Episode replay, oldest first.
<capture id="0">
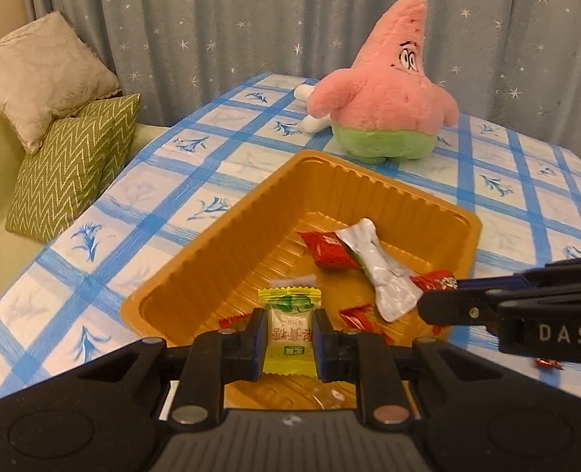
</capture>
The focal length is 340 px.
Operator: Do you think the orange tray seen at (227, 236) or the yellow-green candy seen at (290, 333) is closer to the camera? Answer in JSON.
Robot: {"result": "yellow-green candy"}
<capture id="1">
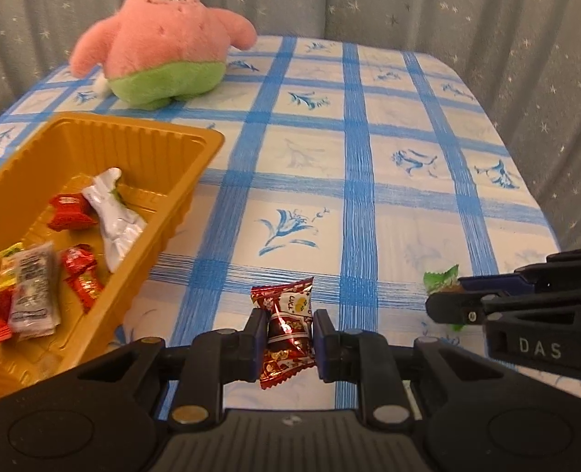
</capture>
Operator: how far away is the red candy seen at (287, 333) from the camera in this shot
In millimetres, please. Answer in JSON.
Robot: {"result_mm": 147}
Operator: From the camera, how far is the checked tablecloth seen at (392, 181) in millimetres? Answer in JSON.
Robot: {"result_mm": 329}
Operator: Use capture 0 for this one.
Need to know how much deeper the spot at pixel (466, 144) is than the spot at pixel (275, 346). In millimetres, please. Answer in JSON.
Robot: {"result_mm": 398}
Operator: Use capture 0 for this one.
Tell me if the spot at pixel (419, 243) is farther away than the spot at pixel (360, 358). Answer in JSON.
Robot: {"result": true}
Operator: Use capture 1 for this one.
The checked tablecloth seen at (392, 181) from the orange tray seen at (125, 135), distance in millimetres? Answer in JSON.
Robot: {"result_mm": 262}
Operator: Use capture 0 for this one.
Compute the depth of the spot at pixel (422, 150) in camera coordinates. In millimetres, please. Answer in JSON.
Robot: {"result_mm": 450}
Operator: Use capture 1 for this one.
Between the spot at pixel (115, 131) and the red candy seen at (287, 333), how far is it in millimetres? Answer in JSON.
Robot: {"result_mm": 256}
